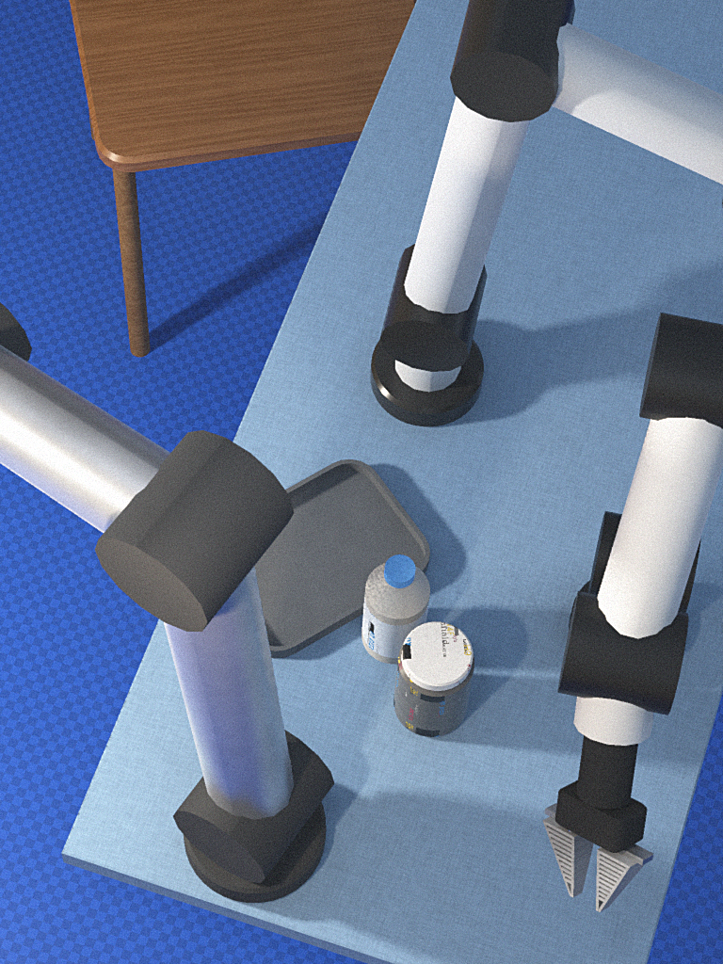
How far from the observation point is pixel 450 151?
2.155 meters

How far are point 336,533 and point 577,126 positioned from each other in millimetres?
607

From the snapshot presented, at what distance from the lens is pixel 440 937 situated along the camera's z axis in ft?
7.361

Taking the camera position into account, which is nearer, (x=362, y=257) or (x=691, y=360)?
(x=691, y=360)

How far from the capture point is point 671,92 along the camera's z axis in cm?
202.4

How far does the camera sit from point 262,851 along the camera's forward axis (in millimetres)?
2146

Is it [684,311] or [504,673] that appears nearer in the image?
[504,673]

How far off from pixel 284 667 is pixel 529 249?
1.919 feet

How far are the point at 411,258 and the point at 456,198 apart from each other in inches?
6.45

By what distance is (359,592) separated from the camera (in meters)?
2.416

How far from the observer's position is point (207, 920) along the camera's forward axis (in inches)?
113.80

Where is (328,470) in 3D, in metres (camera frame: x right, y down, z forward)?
(-0.035, -0.012, 2.468)

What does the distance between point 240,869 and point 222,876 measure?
1.77 inches

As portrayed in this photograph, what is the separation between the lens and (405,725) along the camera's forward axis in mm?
2338

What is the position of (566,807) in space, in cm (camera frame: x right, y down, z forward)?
(17.7, 28.1, 202.8)

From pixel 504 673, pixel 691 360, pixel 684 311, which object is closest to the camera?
pixel 691 360

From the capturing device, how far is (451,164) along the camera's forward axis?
7.102ft
